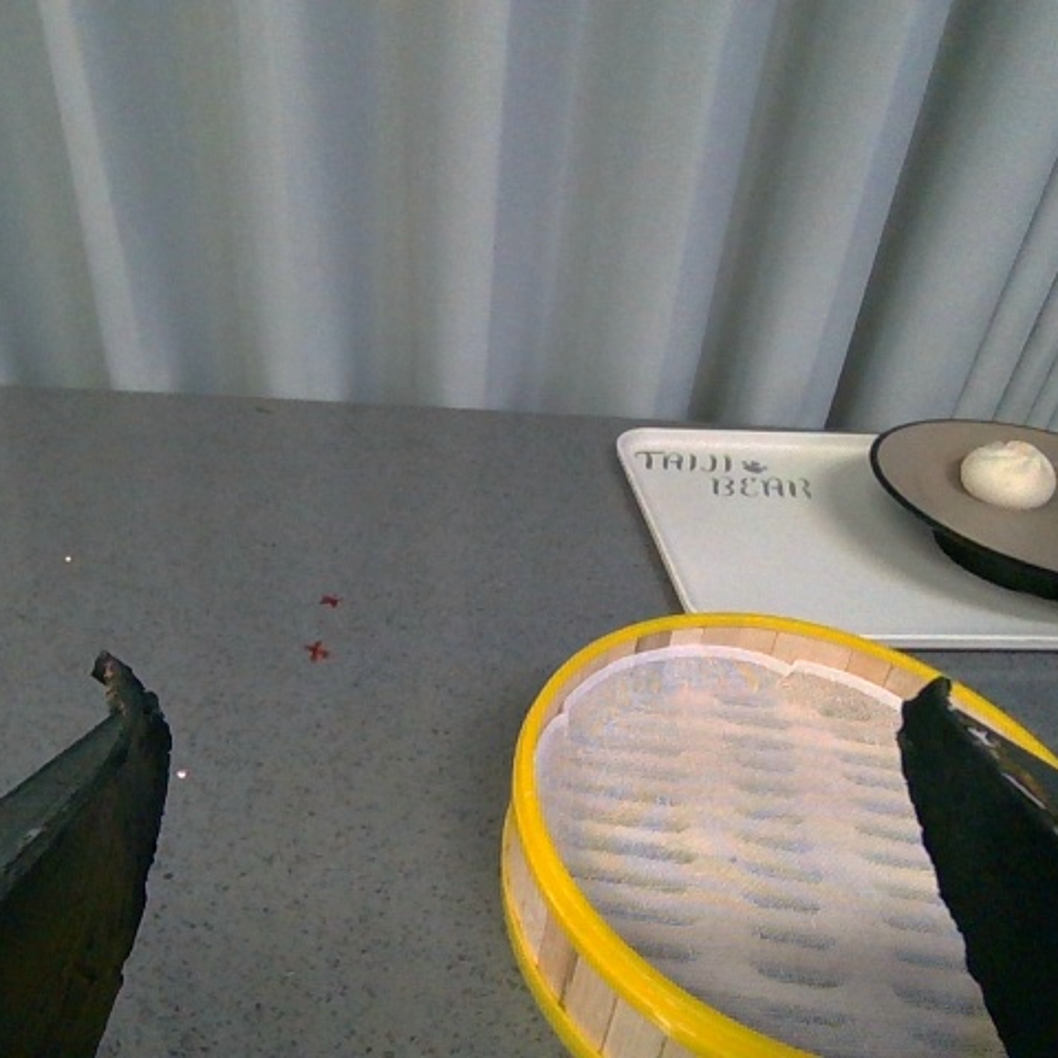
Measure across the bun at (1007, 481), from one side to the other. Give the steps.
Actual span ≈ 4.8 cm
Edge pixels: (1007, 441), (1007, 508)
Span in pixels = 508 - 441 = 67 px
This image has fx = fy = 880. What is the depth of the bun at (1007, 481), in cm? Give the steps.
Depth = focal length × actual span / span in pixels = 880 × 4.8 / 67 = 63.0 cm
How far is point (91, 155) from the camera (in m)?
0.65
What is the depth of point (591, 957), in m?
0.26
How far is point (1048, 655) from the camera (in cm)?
50.6
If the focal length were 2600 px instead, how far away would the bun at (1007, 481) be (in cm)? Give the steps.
Depth = focal length × actual span / span in pixels = 2600 × 4.8 / 67 = 186.3 cm
